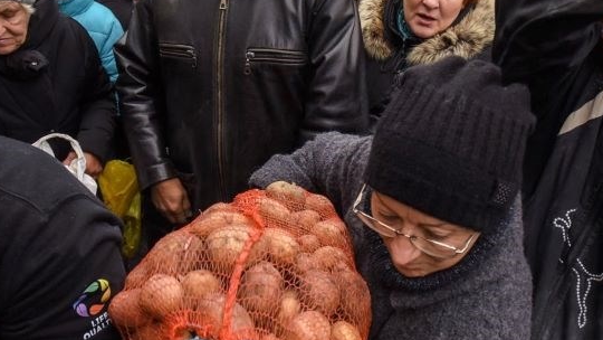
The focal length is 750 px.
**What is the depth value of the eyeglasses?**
90.7 cm

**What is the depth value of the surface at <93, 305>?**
96.8 cm

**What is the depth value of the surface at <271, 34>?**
161.6 cm

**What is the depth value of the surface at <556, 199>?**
108.7 cm

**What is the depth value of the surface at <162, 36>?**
169.7 cm

